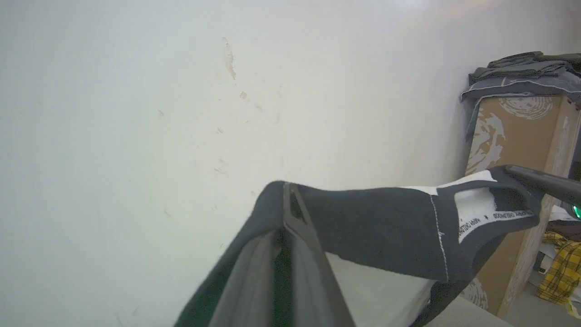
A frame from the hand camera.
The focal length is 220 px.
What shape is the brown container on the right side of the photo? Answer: It is boxy, with flat sides and straight edges.
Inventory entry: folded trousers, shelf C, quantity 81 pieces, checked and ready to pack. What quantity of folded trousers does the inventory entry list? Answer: The entry lists 81 pieces.
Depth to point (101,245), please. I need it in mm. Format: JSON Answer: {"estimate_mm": 460}
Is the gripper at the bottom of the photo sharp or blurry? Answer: Rather blurry
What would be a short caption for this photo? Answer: Gripper by a dark and white garment
